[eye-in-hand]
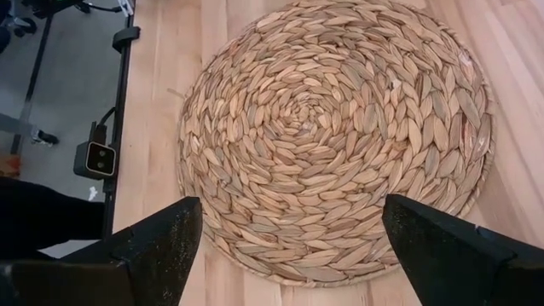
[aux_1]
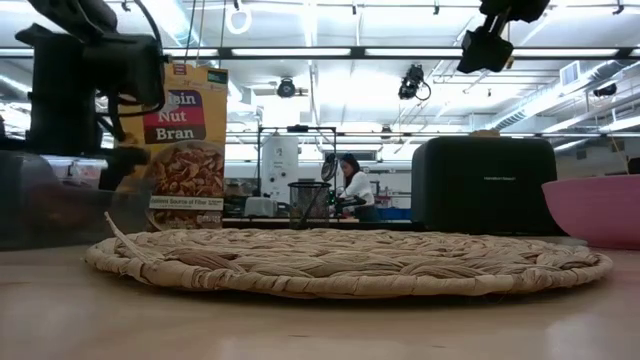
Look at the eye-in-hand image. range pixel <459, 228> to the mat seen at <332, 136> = 25.1cm
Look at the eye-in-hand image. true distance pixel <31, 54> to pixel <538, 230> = 299.1cm
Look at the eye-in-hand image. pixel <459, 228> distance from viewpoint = 7.3cm
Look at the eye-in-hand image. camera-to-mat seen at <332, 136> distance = 32.0cm
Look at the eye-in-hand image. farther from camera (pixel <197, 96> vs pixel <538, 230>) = Pixel <197, 96>
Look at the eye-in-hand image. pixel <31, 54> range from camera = 215.9cm
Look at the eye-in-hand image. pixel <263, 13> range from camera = 42.8cm
